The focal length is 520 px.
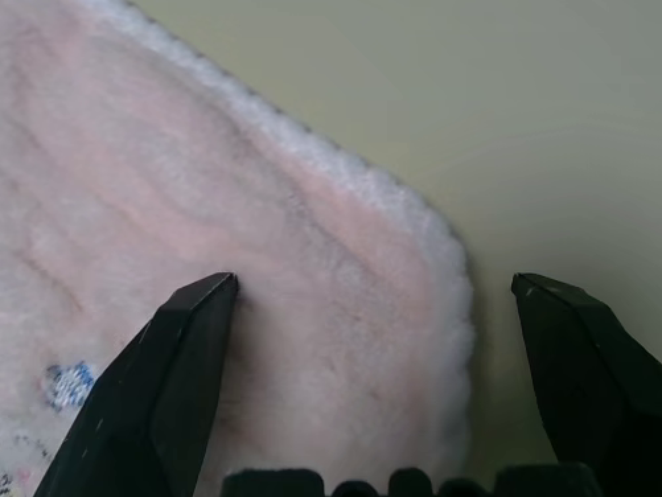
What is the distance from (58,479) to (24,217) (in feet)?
0.259

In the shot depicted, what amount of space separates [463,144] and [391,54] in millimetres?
32

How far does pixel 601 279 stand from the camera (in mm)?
121

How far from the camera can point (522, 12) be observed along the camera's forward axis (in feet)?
0.471

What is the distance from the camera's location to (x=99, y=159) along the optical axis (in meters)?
0.127

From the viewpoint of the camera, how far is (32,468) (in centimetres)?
10.8

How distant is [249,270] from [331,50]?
6.6 centimetres

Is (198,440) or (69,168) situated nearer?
(198,440)

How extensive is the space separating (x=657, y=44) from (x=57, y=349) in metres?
0.169

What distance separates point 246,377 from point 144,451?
43 mm

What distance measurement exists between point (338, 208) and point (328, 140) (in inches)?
0.84

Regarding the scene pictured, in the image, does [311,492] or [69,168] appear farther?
[69,168]

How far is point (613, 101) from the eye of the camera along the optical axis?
0.442 feet

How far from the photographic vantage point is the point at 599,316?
9.5 centimetres

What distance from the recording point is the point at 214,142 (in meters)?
0.127

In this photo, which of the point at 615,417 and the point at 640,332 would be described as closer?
the point at 615,417

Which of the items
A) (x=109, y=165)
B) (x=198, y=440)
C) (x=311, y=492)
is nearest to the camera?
(x=311, y=492)

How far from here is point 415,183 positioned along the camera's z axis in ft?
0.424

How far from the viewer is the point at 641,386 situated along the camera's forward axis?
0.263ft

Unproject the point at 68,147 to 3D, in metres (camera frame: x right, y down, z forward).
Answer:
(-0.066, -0.025, 0.128)

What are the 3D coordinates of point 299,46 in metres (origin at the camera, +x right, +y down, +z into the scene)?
(-0.009, -0.055, 0.142)

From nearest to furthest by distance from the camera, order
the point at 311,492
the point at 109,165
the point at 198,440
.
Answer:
the point at 311,492 → the point at 198,440 → the point at 109,165

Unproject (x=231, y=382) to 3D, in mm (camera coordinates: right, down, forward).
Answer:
(-22, 30, 116)
